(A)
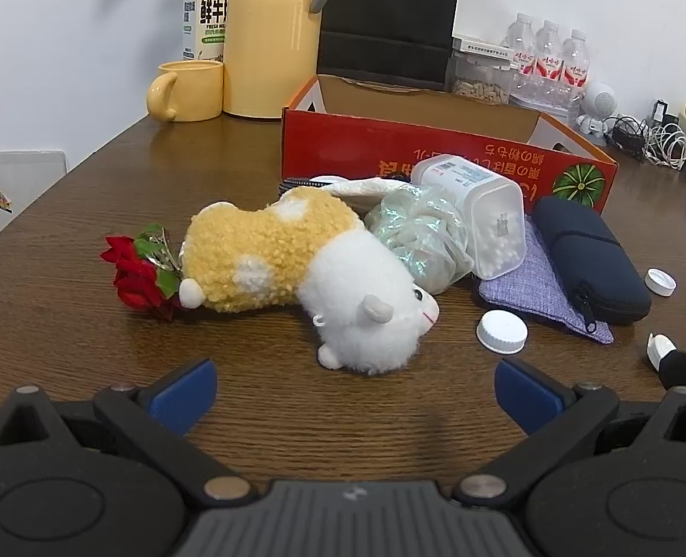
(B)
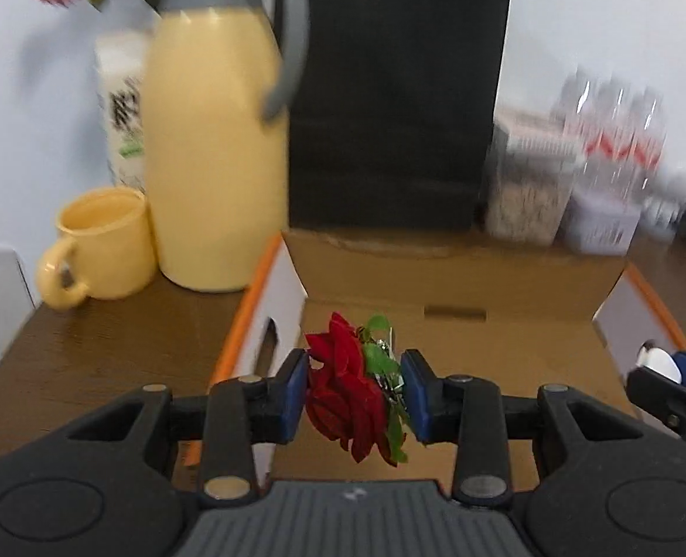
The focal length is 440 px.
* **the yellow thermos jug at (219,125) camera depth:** 32.1 cm.
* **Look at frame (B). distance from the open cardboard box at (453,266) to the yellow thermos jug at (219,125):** 22.7 cm.
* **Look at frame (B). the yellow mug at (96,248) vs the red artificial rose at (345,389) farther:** The yellow mug.
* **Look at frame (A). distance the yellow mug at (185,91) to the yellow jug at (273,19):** 15.3 cm.
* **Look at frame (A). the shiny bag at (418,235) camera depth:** 24.1 cm.
